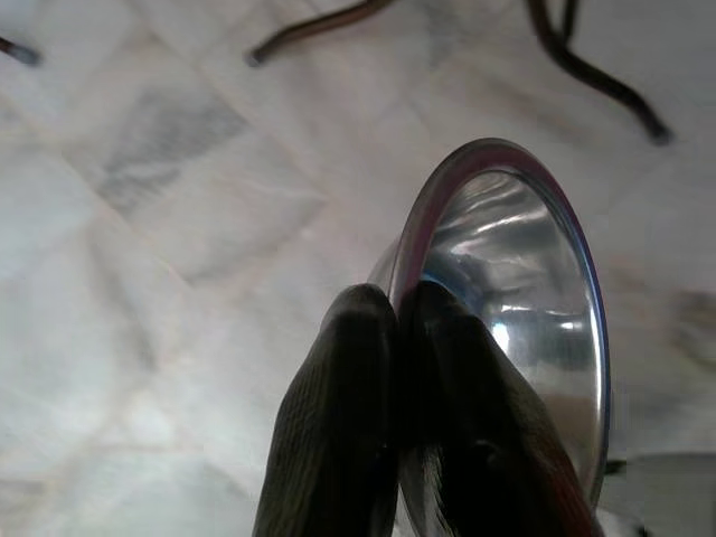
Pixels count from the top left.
- What is the distance between the pale tiled floor at (x=168, y=223) and point (x=234, y=384), measured point to point?
[A] 18.8 centimeters
[B] 12.5 centimeters
[C] 8.3 centimeters
[D] 28.2 centimeters
- D
- Does the pale tiled floor at (x=168, y=223) lie beyond 30 centimeters of the camera?
[A] No
[B] Yes
- B
- What's the camera depth reading for point (x=56, y=380)?
[A] 71.6 centimeters
[B] 46.0 centimeters
- A
- Please determine whether point (x=393, y=280) is closer to the camera than point (x=119, y=22).
[A] Yes
[B] No
- A
